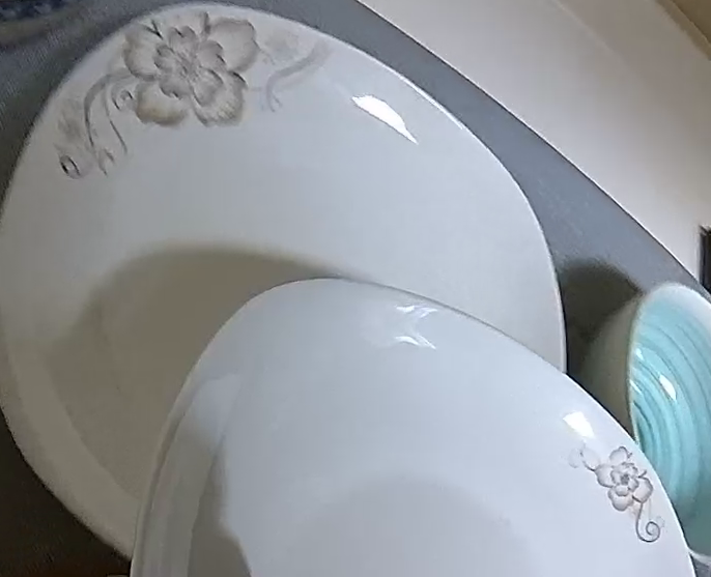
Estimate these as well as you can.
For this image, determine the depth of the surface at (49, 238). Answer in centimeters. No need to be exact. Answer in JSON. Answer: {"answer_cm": 20}
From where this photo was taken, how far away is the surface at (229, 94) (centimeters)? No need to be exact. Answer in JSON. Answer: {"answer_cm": 27}
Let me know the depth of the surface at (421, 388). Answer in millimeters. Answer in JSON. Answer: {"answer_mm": 199}
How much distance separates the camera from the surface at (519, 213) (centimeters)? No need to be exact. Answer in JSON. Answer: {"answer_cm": 30}
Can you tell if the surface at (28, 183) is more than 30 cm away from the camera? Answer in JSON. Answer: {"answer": false}
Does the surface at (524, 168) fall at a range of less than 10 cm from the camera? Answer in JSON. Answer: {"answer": false}
